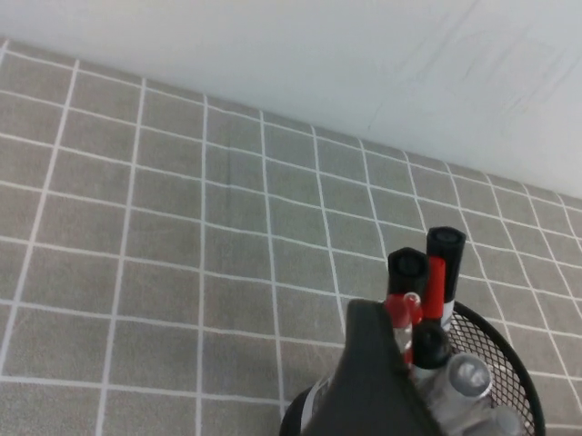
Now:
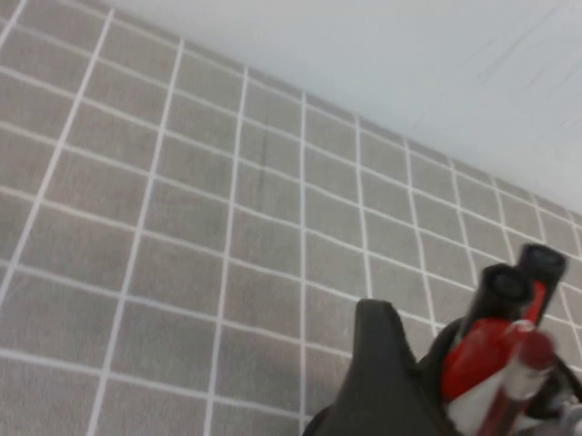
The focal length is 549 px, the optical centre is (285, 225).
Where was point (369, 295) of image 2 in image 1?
[336, 288]
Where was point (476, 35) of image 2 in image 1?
[408, 42]
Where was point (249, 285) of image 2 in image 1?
[225, 294]
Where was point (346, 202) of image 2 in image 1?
[308, 206]
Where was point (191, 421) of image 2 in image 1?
[183, 416]
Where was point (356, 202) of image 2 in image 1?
[317, 205]
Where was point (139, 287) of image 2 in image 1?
[127, 307]
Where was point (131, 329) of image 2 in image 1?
[123, 345]
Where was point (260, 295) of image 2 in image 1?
[236, 301]
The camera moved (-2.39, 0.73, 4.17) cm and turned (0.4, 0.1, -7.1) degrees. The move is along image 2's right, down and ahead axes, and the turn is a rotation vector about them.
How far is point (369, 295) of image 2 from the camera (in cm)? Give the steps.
Same point in image 1: (336, 288)
Lens distortion: small
With the camera's turn undone = (336, 288) rotated by (-0.4, -0.1, 7.1) degrees = (327, 298)
Parallax in x = 327 - 369 = -42 px
Pixels from centre = 327 - 285 = 42 px
Depth = (focal length · move right - pixels from centre · move ahead) / parallax = (549 · (-2.39) - 42 · 4.17) / (-42) = (-1312.11 - 175.14) / (-42) = -1487.25 / (-42) = 35.4 cm
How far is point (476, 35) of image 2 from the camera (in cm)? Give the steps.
Same point in image 1: (408, 42)
Lens distortion: small
With the camera's turn undone = (408, 42) rotated by (-0.4, -0.1, 7.1) degrees = (428, 63)
Parallax in x = 428 - 476 = -48 px
Pixels from centre = 428 - 285 = 143 px
Depth = (focal length · move right - pixels from centre · move ahead) / parallax = (549 · (-2.39) - 143 · 4.17) / (-48) = (-1312.11 - 596.31) / (-48) = -1908.42 / (-48) = 39.8 cm
